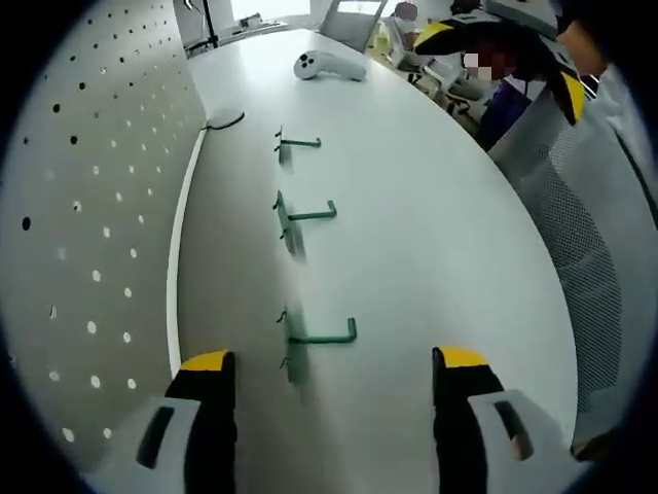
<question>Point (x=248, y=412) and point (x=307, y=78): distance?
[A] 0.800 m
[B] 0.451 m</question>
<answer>B</answer>
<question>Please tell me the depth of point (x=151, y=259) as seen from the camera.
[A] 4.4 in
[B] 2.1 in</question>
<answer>A</answer>
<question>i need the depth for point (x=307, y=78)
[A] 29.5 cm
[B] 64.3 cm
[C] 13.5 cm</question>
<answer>A</answer>
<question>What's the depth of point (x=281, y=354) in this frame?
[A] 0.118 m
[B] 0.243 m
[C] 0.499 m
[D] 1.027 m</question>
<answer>A</answer>
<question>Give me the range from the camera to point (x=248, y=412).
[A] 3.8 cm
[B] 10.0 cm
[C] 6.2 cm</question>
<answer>B</answer>
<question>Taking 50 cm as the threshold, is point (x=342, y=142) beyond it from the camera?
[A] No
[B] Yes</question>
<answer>A</answer>
